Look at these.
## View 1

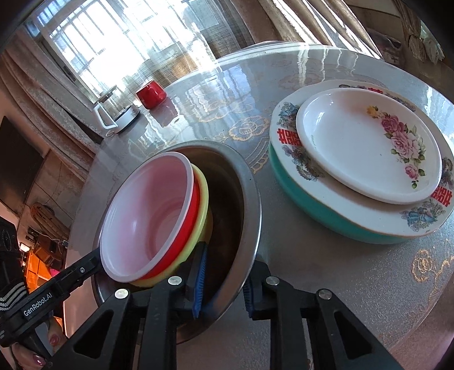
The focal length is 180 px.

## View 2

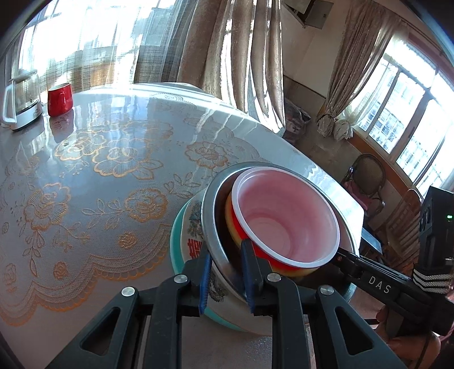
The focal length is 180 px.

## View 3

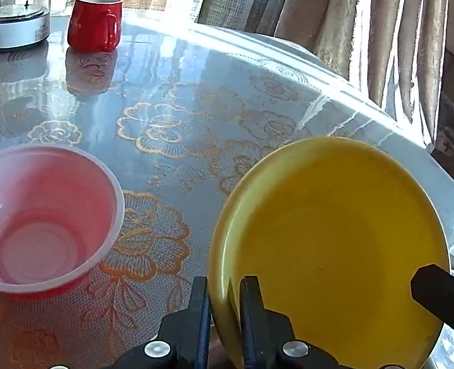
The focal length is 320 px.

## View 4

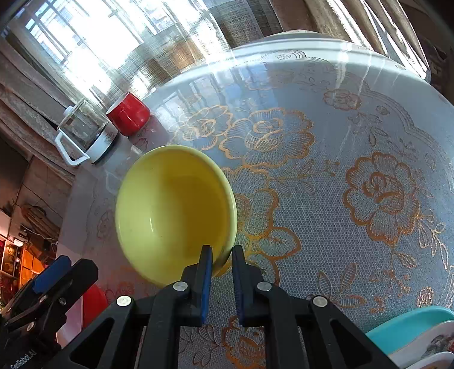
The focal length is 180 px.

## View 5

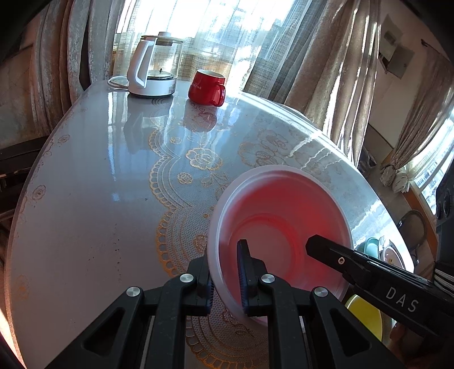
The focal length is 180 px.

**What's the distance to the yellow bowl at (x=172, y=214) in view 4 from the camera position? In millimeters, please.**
161 millimeters, roughly.

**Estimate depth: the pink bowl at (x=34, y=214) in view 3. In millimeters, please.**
The pink bowl at (x=34, y=214) in view 3 sits about 207 millimeters away.

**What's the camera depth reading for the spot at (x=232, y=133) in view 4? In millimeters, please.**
236 millimeters from the camera.

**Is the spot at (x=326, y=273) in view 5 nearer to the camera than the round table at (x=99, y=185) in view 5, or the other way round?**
Looks like the spot at (x=326, y=273) in view 5.

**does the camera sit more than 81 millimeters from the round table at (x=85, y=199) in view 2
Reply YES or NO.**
YES

